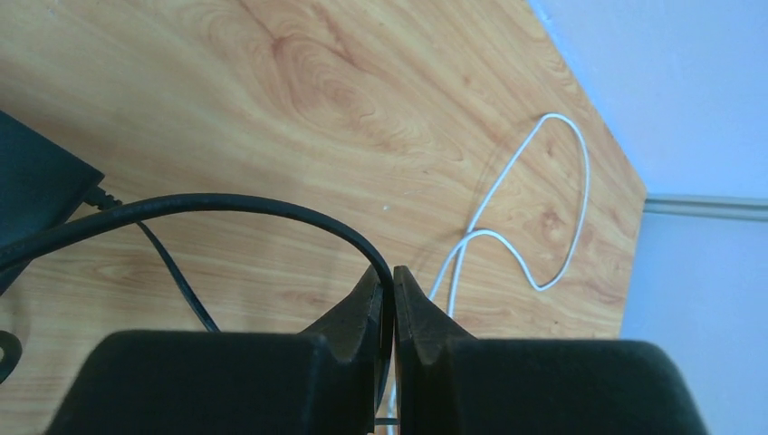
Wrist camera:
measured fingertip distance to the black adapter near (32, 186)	10.8 cm
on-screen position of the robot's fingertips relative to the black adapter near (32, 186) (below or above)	below
